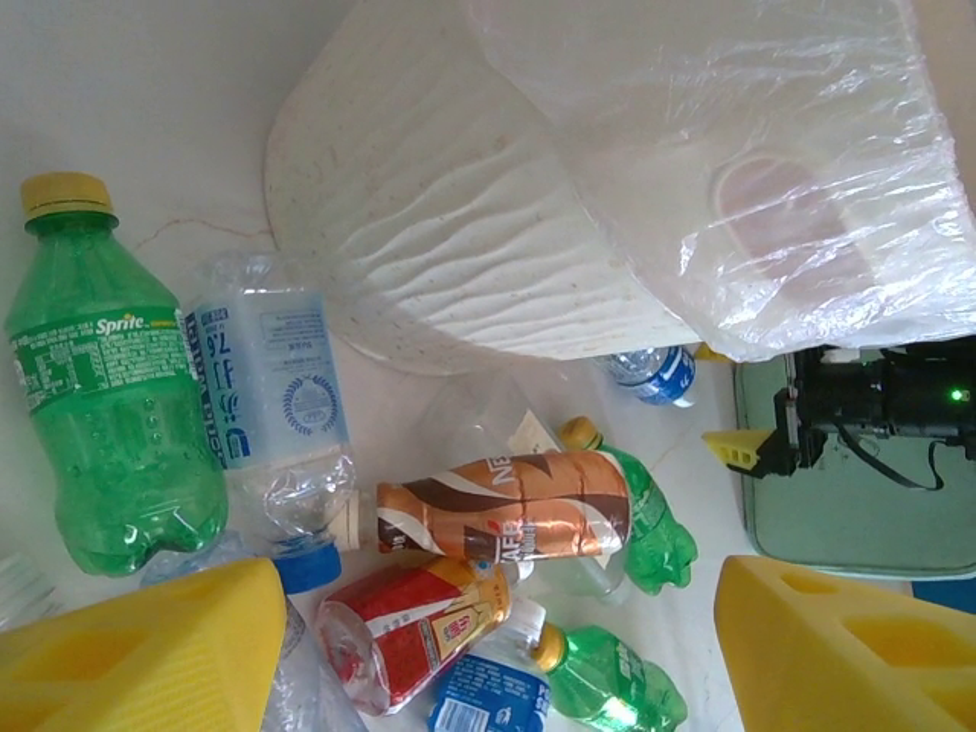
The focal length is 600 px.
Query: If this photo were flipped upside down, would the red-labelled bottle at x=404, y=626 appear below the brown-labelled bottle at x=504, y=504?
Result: No
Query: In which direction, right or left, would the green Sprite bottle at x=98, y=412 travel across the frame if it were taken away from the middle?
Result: Left
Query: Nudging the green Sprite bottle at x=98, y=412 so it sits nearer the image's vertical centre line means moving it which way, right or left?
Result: Right
